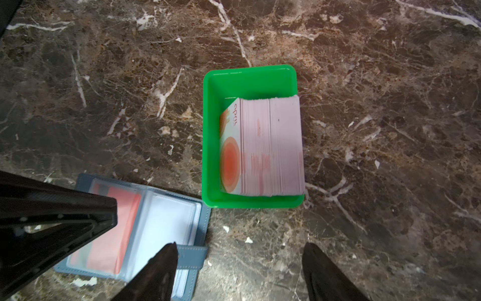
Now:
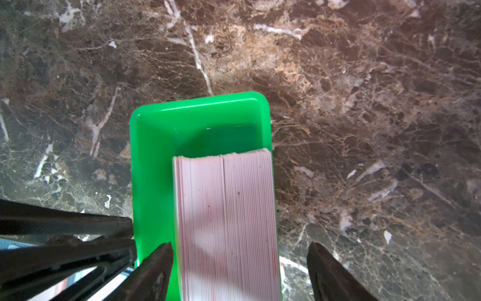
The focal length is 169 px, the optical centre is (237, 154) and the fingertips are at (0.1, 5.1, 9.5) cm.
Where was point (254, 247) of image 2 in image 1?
[288, 153]
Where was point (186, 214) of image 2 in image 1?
[245, 132]
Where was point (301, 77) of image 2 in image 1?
[314, 63]
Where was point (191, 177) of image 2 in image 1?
[248, 111]
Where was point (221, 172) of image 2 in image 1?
[268, 108]
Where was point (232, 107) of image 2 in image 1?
[272, 75]
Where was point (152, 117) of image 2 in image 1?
[218, 79]
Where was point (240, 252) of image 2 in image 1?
[278, 156]
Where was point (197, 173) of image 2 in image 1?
[252, 108]
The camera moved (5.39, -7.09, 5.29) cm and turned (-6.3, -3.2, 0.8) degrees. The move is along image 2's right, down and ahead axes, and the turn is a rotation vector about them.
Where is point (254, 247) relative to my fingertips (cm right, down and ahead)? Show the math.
Match in image 1: (288, 153)
Lens distortion: small
With the camera's turn undone = (288, 153) rotated by (6.3, 3.2, -0.8) degrees = (299, 133)
Shift in y = 133 - 247 = -114 px
Pixels from centre = 133 - 154 = -21 px
Depth = (focal length * move down - pixels from centre * move ahead) / shift = (169 * (-7.09) - (-21) * 5.29) / (-114) = (-1198.21 - (-111.09)) / (-114) = -1087.12 / (-114) = 9.5 cm
Right of the camera ≈ 0.9 cm
Down from the camera ≈ 4.9 cm
From the fingertips = (right, down, depth) - fingertips = (0.9, 4.9, 9.5) - (0.1, 5.1, 9.5) = (0.8, -0.2, 0.0) cm
Between the fingers? yes
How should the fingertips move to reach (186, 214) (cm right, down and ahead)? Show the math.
Match in image 1: (245, 132)
Lens distortion: small
With the camera's turn undone = (245, 132) rotated by (6.3, 3.2, -0.8) degrees = (254, 112)
Shift in y = 112 - 214 = -102 px
Pixels from centre = 112 - 154 = -42 px
Depth = (focal length * move down - pixels from centre * move ahead) / shift = (169 * (-7.09) - (-42) * 5.29) / (-102) = (-1198.21 - (-222.18)) / (-102) = -976.03 / (-102) = 9.6 cm
Right of the camera ≈ -2.9 cm
Down from the camera ≈ 3.1 cm
From the fingertips = (right, down, depth) - fingertips = (-2.9, 3.1, 9.6) - (0.1, 5.1, 9.5) = (-3.0, -2.0, 0.1) cm
Between the fingers? maybe
